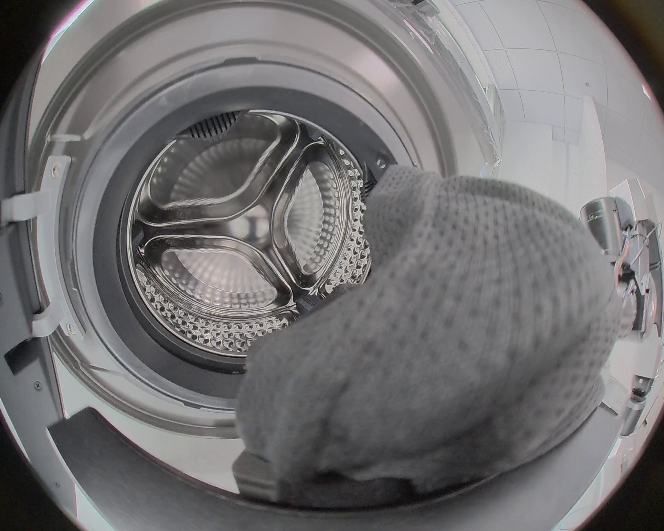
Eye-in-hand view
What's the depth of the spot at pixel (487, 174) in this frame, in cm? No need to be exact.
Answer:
24 cm.
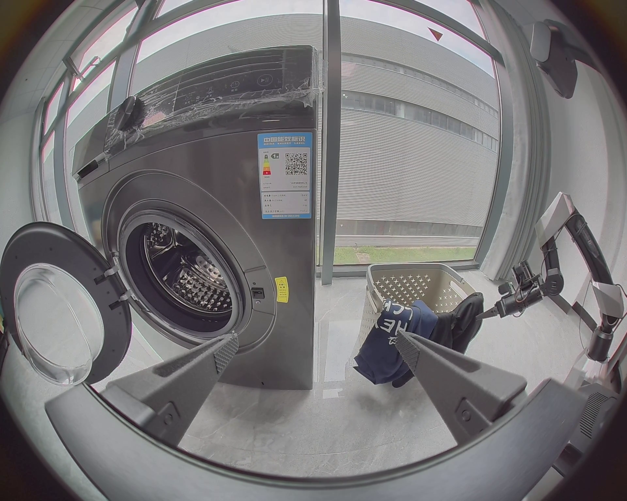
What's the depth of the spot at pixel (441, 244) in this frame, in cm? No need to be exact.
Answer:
118 cm.
